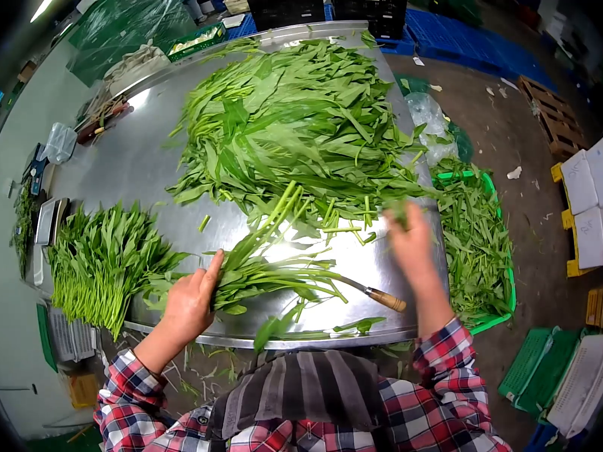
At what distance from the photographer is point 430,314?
29.4 cm

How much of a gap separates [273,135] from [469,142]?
1.026 meters

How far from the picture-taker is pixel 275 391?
0.692 feet

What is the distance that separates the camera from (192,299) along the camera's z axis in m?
0.282

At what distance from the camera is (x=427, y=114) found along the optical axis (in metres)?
0.857

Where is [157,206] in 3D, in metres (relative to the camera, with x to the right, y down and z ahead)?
(-0.438, -0.060, 0.608)

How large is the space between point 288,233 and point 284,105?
28.0cm

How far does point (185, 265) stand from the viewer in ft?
1.817

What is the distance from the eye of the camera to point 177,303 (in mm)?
277

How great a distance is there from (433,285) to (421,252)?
0.054 metres

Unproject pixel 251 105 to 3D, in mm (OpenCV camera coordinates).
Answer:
(-111, -268, 459)

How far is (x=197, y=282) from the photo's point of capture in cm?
30.0

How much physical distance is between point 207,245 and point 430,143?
927mm

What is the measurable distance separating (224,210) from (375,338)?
0.456m

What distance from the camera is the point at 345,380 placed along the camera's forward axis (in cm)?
23.1

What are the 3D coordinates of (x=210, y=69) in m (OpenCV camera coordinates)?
(-0.365, -0.624, 0.722)

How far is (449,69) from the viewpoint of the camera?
1.546 metres
